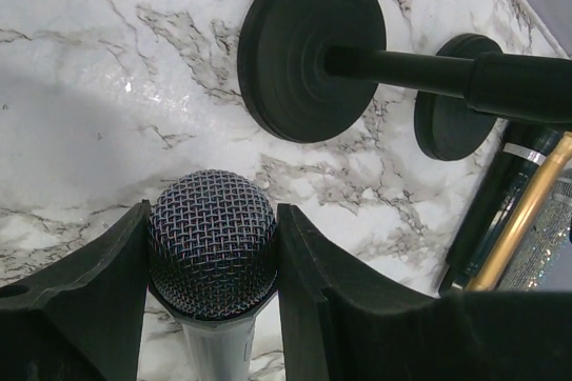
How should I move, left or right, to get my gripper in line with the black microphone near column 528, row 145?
Right

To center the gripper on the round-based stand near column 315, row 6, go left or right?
Right

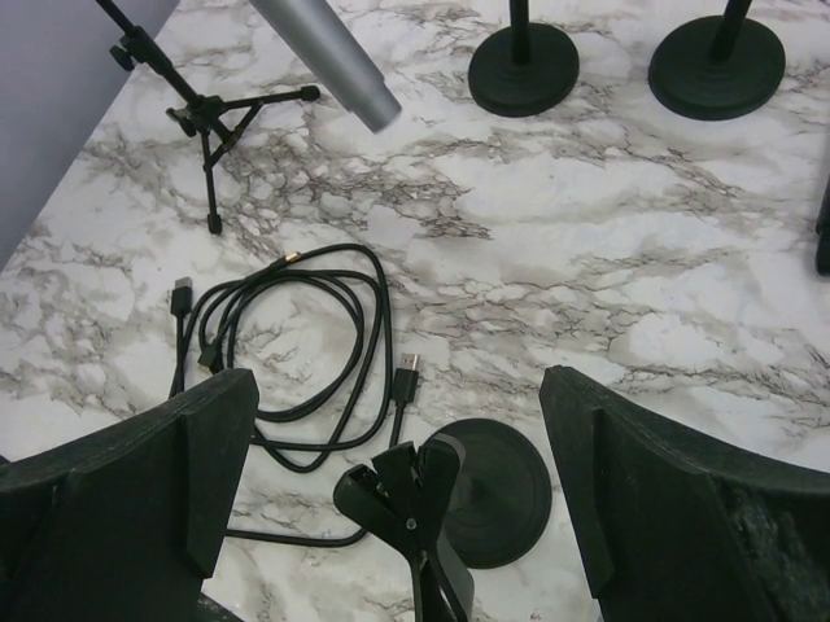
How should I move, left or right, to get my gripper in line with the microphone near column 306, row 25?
Left

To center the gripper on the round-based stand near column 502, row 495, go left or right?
Right

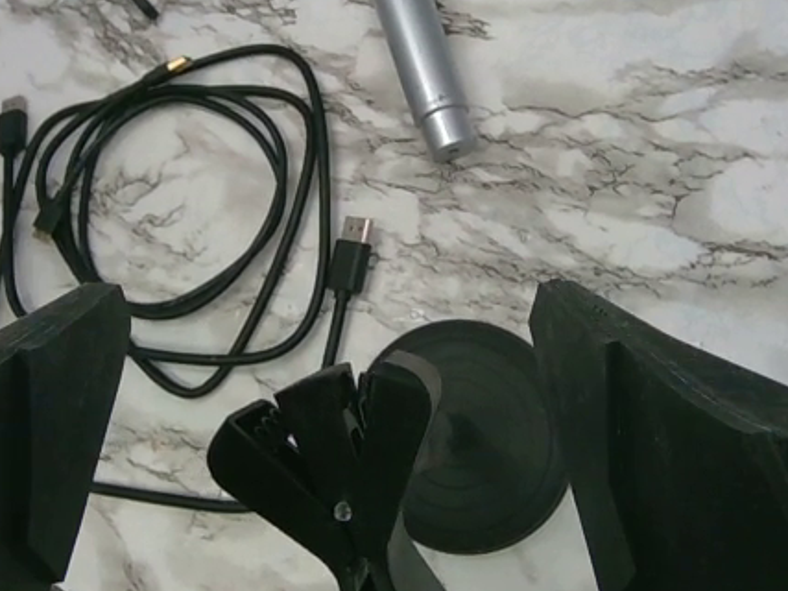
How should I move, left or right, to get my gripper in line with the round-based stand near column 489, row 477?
Right

